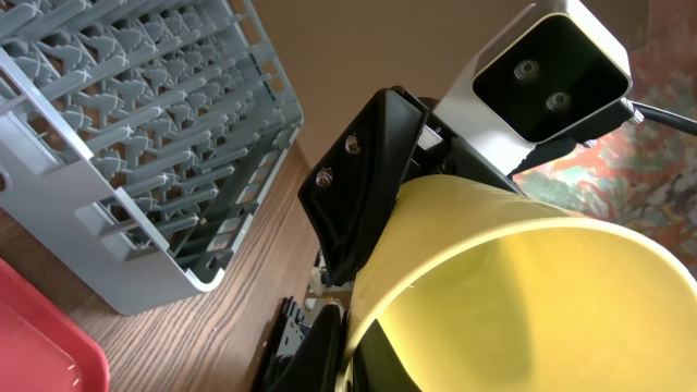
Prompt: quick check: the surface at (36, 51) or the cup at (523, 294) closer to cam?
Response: the cup at (523, 294)

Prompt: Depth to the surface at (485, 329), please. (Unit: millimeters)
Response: 133 mm

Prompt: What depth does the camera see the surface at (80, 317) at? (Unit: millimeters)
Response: 324 mm

